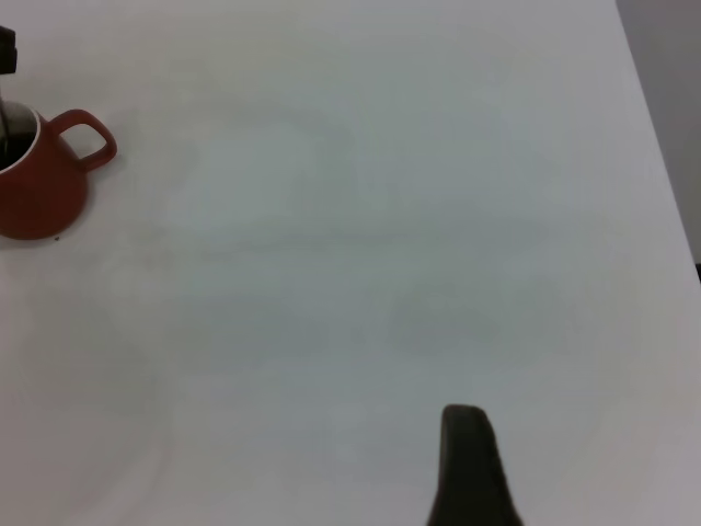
Q: What's the depth of the cup seen at (44, 193) in this frame? Use a full sentence.
A: The z-distance from the camera to the cup seen at (44, 193) is 53.6 cm.
Q: does pixel (58, 340) sit further than 26 cm away from the lens
Answer yes or no.
A: yes
Q: Estimate the distance that separates pixel (481, 267) and the cup seen at (44, 193). Use a full sentence.
A: The estimated distance from the cup seen at (44, 193) to pixel (481, 267) is 35.6 cm.
